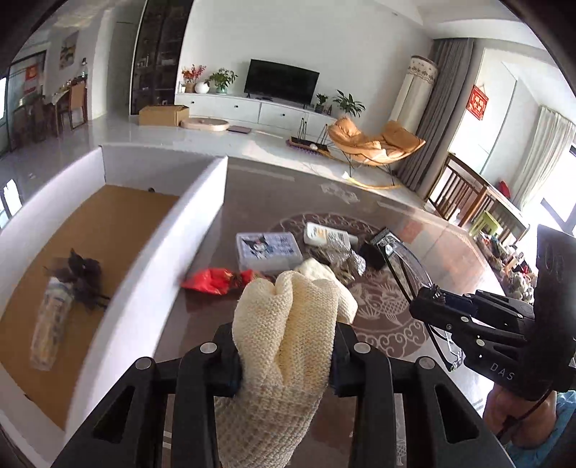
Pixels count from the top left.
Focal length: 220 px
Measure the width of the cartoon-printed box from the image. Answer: Around 63 mm, I'd say.
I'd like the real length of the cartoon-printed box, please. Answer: About 91 mm, I think.
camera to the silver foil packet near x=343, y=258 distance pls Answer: That's 311 mm.
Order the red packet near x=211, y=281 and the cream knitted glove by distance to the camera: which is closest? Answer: It's the cream knitted glove.
